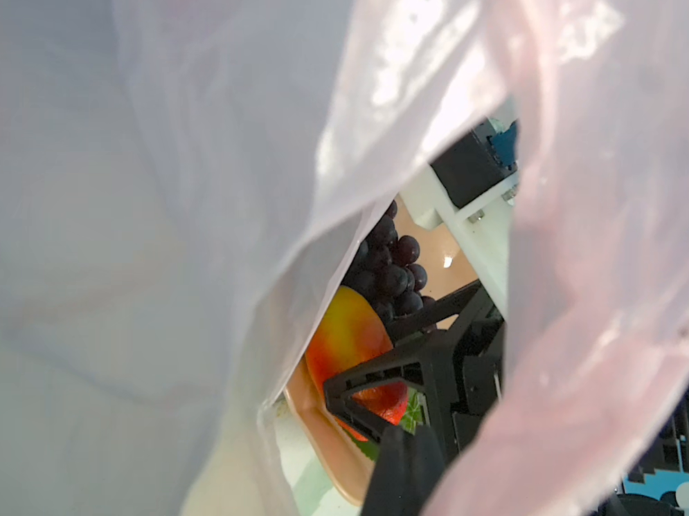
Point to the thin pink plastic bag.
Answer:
(37, 122)

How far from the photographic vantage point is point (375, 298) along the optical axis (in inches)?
11.37

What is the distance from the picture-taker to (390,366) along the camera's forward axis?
0.712ft

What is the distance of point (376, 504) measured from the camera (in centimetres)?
7.4

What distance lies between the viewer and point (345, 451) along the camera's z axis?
0.803 feet

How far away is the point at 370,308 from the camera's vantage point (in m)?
0.269

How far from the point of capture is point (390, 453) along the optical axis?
7.9cm

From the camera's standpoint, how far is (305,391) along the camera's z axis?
24.5 cm

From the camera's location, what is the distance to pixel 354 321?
25.4 cm
